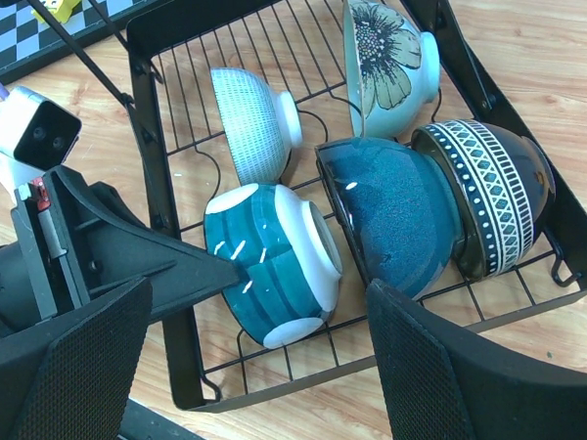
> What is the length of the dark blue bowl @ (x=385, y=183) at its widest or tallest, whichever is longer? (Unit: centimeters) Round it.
Approximately 10 cm.
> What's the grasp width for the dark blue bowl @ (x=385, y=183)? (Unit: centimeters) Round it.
7 cm wide.
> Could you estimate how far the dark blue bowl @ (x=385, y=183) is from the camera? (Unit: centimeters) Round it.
Looks like 24 cm.
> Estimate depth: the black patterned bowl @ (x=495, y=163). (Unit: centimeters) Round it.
Its depth is about 24 cm.
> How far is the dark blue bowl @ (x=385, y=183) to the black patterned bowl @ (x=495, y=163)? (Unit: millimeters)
I get 62 mm.
